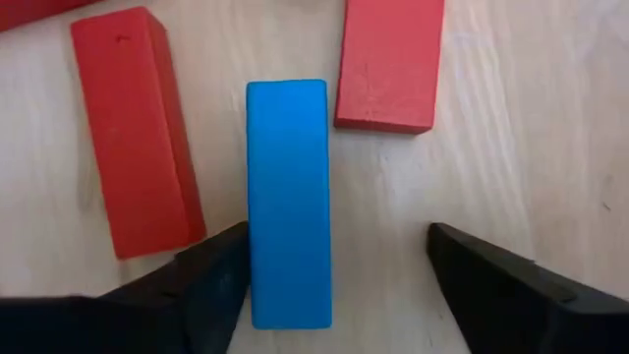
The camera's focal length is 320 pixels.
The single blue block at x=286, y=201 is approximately 20 mm in width.
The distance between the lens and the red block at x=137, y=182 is 87 mm.
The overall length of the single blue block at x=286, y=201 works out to 63 mm.
